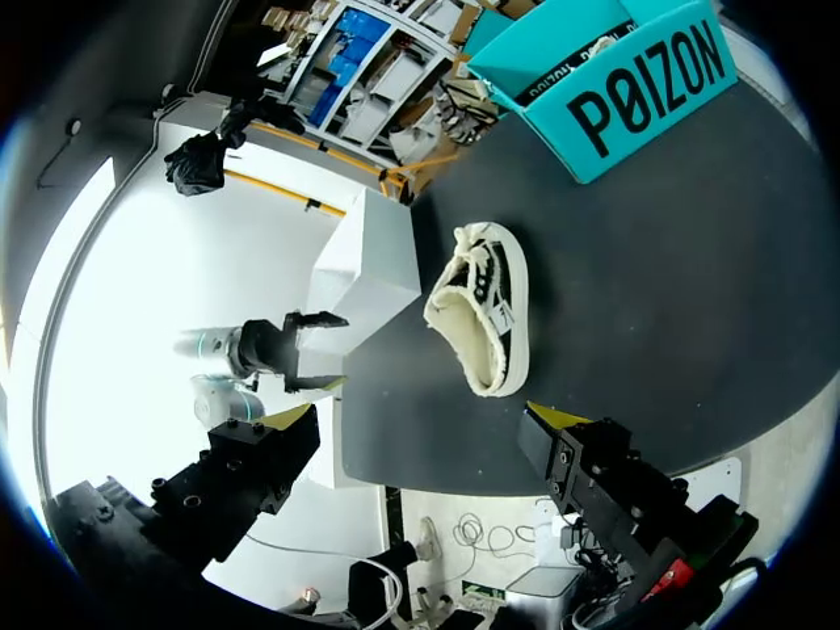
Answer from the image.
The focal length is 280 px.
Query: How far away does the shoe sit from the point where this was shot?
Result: ~317 mm.
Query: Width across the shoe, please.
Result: ~142 mm.
